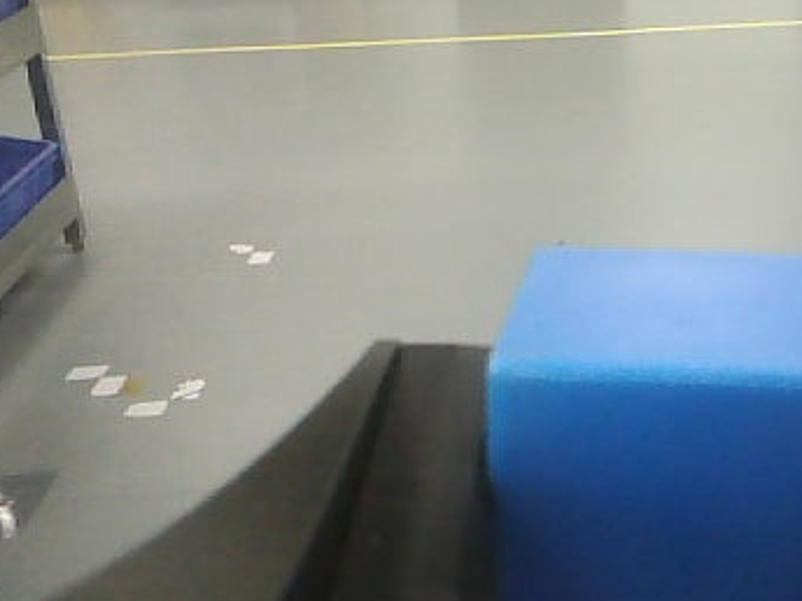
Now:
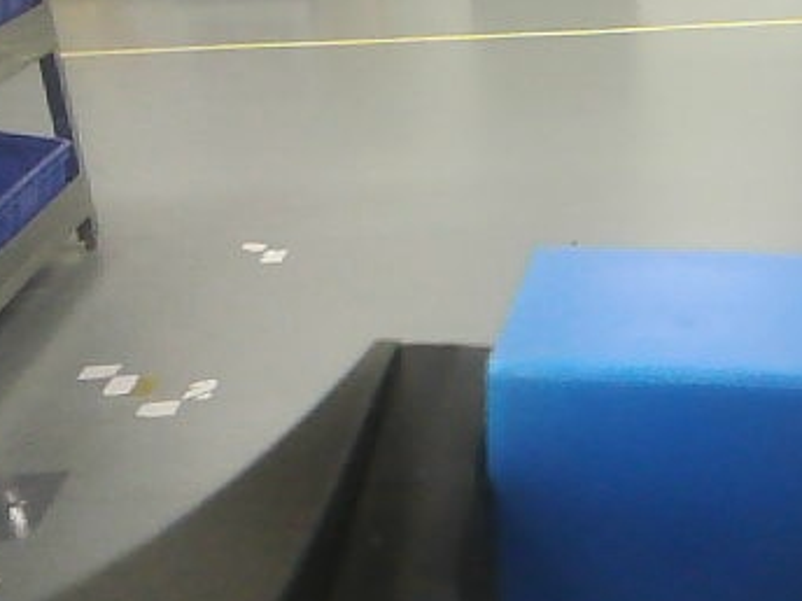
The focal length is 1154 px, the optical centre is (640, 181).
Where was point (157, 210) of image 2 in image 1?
[144, 213]
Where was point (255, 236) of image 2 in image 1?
[242, 238]
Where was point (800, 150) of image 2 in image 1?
[785, 150]
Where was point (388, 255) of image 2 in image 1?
[375, 255]
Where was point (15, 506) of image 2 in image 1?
[3, 506]
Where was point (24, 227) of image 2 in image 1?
[11, 229]
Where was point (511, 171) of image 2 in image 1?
[498, 172]
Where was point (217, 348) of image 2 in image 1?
[205, 348]
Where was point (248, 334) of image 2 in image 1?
[235, 334]
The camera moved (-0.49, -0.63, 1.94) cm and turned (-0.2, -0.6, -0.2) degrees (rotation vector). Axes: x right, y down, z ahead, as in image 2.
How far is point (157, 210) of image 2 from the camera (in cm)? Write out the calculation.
Match in image 1: (144, 213)
Lens distortion: small
With the camera's turn undone = (144, 213) rotated by (0.2, 0.6, 0.2) degrees = (158, 207)
Parallax in y = 207 - 210 = -3 px, too small to triangulate
Depth by eye ~ 288.5 cm
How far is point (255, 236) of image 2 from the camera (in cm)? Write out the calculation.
Match in image 1: (242, 238)
Lens distortion: small
With the camera's turn undone = (242, 238) rotated by (0.2, 0.6, 0.2) degrees = (255, 232)
Parallax in y = 232 - 236 = -4 px, too small to triangulate
Depth by eye ~ 270.6 cm
